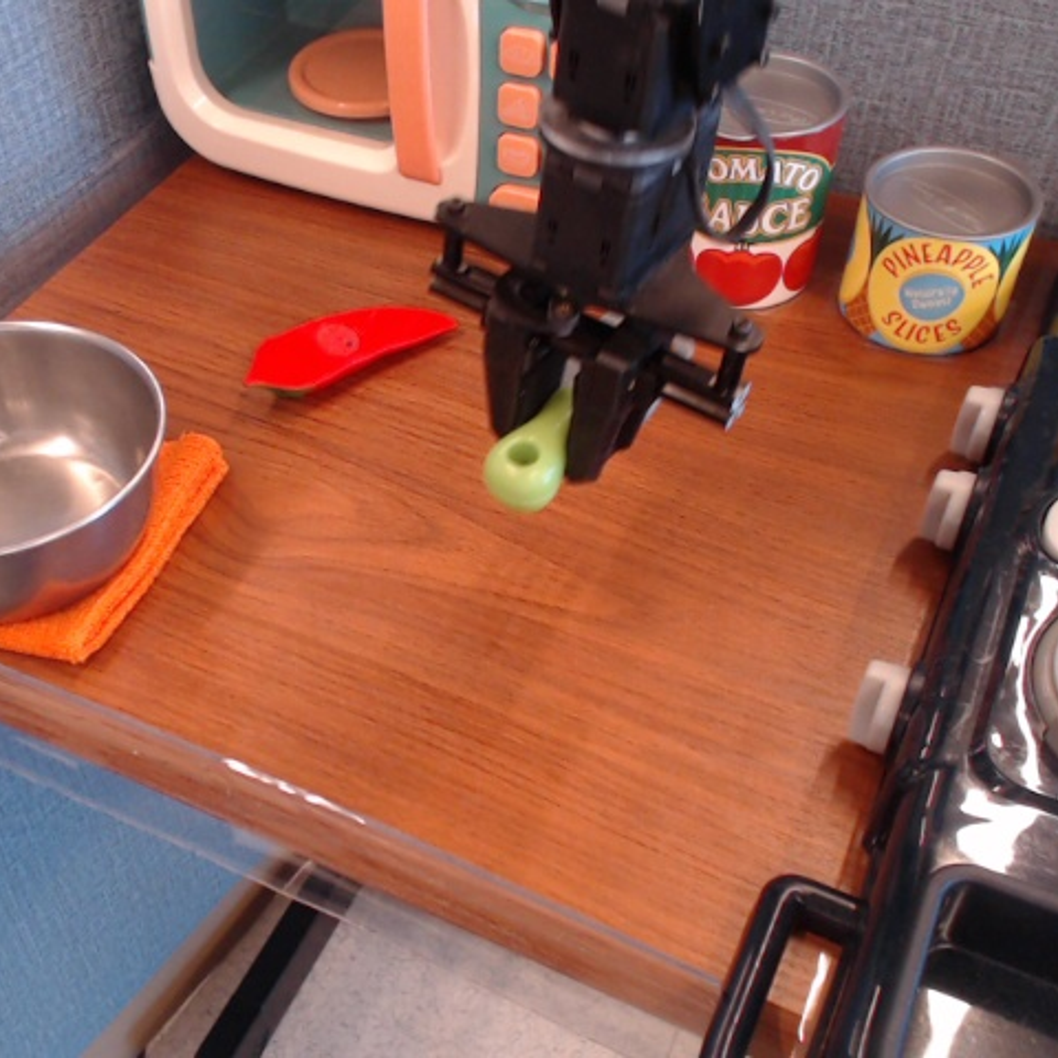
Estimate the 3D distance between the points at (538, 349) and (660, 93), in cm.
9.5
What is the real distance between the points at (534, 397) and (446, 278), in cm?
4.5
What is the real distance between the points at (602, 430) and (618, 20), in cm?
11.6
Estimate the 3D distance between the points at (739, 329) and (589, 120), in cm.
6.7
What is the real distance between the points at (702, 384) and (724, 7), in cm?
9.9
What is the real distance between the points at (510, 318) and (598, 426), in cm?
3.9
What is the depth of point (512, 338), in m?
0.380
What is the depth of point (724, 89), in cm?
32.6
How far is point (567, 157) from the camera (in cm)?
32.5
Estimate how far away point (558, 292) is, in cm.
36.0
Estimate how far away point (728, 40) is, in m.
0.314
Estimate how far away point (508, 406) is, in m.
0.398
